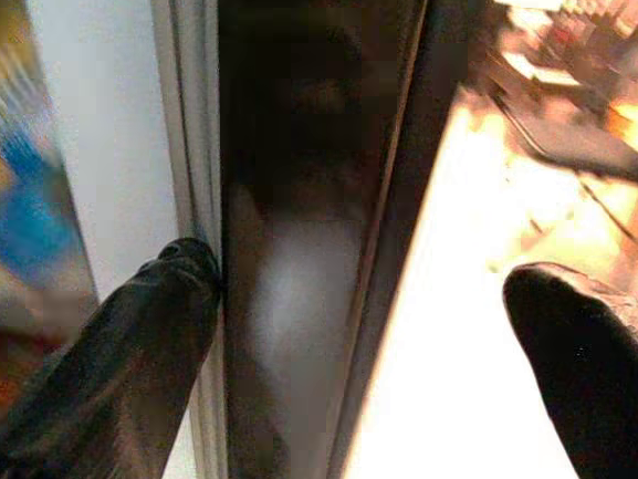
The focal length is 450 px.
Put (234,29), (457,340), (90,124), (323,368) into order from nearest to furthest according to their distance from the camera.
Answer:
1. (234,29)
2. (90,124)
3. (323,368)
4. (457,340)

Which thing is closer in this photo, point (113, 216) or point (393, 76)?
point (393, 76)

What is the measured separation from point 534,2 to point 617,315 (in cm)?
9.5

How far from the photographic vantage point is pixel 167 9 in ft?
0.235

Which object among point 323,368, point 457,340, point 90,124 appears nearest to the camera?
point 90,124

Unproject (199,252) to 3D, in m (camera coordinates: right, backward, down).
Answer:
(-0.025, -0.095, 0.003)

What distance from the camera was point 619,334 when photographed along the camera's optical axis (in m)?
0.066

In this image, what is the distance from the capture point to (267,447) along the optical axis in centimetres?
13.9

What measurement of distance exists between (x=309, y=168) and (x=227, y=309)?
0.132 ft

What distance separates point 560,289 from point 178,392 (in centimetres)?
7.2

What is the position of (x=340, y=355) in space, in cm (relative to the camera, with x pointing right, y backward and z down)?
(0.5, -11.3, 2.9)

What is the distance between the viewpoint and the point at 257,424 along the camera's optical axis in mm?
131

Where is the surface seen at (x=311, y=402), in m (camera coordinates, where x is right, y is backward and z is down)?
(-0.002, -0.125, 0.045)

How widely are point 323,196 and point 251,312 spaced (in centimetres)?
3.5

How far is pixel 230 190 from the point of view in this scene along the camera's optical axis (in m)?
0.087

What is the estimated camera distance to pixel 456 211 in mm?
149

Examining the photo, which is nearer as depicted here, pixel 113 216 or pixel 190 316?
pixel 190 316

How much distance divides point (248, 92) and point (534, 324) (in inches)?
2.78

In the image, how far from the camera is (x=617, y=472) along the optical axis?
0.066m

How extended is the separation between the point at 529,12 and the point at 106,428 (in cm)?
13.8

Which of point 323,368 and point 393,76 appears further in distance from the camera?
point 323,368

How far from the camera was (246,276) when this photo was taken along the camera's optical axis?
0.320ft

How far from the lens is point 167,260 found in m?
0.084
